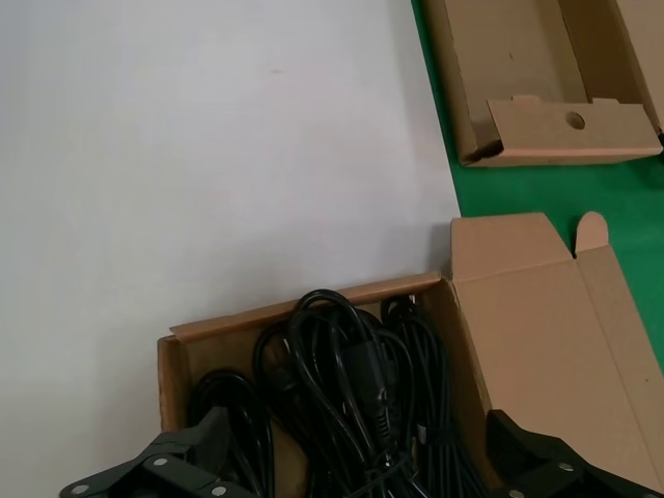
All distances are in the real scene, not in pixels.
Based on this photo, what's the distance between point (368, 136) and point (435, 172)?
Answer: Somewhere around 2.6 inches.
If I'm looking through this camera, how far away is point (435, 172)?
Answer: I'd estimate 14.1 inches.
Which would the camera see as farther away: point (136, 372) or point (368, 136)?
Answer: I'd go with point (368, 136).
